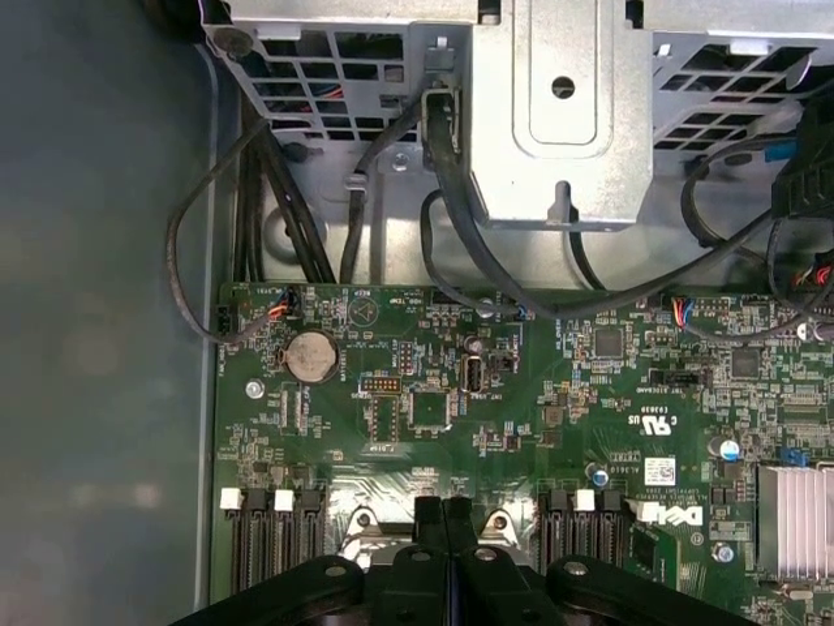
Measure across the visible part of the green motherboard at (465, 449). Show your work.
Physical size ≈ 25.0 cm
Edges: (214, 439), (825, 465)
Size in the image = √((825 − 214)² + (465 − 439)²) = 612 px
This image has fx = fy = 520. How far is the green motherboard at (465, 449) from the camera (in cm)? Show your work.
Depth = focal length × physical size ÷ size in the image = 520 × 25.0 ÷ 612 = 21.2 cm
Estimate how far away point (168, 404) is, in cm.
17.8
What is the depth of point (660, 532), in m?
0.186
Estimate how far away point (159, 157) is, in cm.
16.6
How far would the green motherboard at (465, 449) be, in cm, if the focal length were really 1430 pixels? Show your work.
Depth = focal length × physical size ÷ size in the image = 1430 × 25.0 ÷ 612 = 58.4 cm
